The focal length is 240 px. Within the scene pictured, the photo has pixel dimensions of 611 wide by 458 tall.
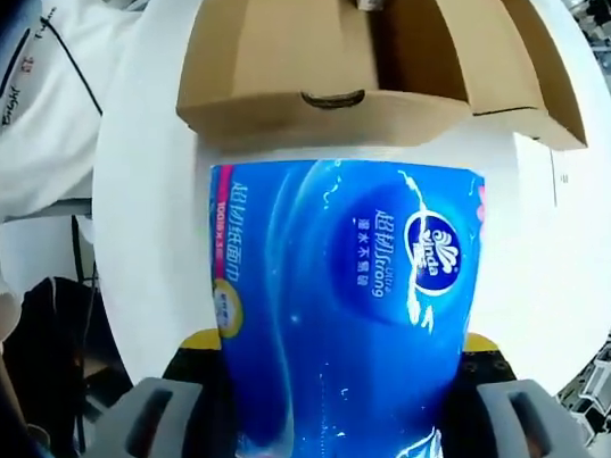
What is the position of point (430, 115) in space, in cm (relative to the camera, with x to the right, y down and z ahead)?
(6.7, -6.2, 10.7)

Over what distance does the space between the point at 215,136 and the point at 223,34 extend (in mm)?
104

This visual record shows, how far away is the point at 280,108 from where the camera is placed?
105 millimetres

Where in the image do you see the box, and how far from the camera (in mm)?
(323, 106), 104 mm

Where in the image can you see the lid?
(534, 49)

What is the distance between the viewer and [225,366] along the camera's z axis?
6.8 centimetres

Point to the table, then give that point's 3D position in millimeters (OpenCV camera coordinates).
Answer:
(153, 207), at (-144, -19, 192)

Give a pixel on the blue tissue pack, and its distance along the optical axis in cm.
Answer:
(346,310), 5.8 cm

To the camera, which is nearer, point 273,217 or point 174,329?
point 273,217

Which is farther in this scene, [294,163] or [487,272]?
[487,272]

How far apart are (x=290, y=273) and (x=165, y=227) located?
0.18 meters

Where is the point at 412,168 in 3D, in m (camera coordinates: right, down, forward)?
(0.028, -0.016, 0.058)

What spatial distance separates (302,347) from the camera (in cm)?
6.0

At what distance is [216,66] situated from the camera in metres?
0.14

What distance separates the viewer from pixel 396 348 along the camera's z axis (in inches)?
2.17

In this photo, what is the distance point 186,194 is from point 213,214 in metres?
0.15

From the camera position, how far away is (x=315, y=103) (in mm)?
102

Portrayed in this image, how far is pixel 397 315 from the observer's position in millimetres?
56

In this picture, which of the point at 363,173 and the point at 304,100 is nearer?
the point at 363,173

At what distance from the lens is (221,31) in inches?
5.35

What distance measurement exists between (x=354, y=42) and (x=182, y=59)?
0.18 metres
